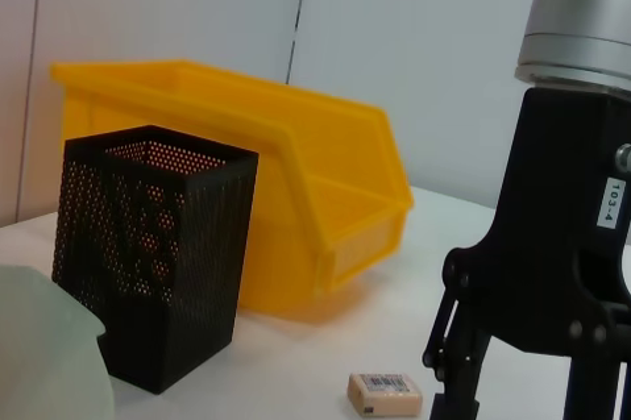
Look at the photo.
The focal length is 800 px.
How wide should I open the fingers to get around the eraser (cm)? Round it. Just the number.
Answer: 2
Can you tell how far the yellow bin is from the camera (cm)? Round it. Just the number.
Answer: 58
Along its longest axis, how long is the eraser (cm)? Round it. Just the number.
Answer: 4
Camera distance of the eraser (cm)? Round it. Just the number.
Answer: 40
